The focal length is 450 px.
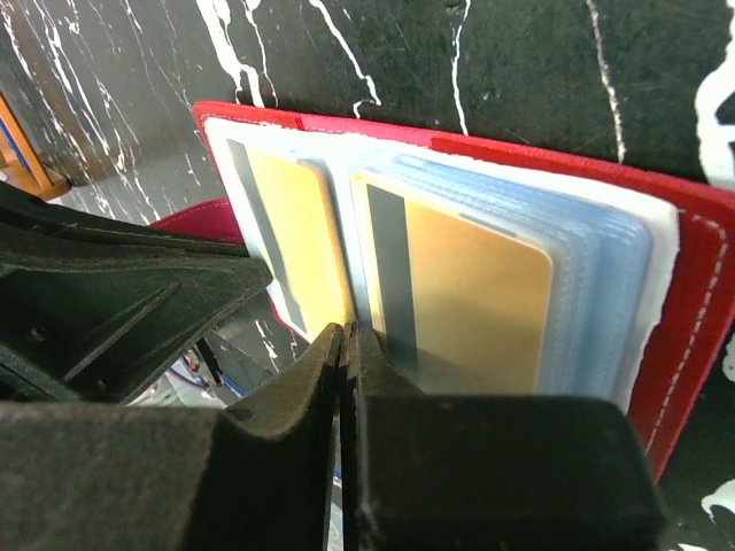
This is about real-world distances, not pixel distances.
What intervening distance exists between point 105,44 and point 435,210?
20.5 centimetres

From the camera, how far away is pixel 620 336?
76 mm

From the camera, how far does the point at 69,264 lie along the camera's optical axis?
0.14m

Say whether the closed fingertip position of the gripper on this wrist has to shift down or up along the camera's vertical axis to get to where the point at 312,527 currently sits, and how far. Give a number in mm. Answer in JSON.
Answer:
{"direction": "down", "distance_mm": 27}

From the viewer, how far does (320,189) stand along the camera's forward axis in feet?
0.40

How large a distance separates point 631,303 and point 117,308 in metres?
0.16

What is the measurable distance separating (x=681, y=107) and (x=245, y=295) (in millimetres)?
153

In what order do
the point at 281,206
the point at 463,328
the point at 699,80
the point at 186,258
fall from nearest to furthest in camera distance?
the point at 699,80 → the point at 463,328 → the point at 281,206 → the point at 186,258

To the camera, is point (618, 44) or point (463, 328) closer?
point (618, 44)

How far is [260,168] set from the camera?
0.453 ft

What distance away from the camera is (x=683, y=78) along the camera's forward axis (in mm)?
62

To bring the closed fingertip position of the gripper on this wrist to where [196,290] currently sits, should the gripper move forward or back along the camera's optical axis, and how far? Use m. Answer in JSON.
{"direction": "forward", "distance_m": 0.020}

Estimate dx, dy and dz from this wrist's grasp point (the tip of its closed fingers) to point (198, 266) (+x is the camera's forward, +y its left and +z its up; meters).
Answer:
(0.015, 0.054, 0.021)

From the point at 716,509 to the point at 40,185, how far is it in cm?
56.4

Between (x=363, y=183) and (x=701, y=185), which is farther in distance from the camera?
(x=363, y=183)

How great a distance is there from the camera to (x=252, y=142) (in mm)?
135

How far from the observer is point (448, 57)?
86mm

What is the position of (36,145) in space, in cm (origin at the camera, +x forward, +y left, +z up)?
(51.0, 38.0, 15.4)

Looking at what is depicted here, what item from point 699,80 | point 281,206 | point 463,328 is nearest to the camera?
point 699,80

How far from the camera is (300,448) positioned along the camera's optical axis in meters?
0.07

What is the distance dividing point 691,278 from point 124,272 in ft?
0.52

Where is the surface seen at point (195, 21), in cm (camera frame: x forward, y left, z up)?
(14.4, 5.6, 8.3)

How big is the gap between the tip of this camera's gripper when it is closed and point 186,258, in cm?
6.3

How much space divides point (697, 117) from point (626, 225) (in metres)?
0.02

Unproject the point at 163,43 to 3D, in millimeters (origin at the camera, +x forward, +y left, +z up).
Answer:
(167, 76, 88)

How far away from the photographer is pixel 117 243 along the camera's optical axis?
0.523 ft

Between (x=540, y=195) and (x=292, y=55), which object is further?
(x=292, y=55)
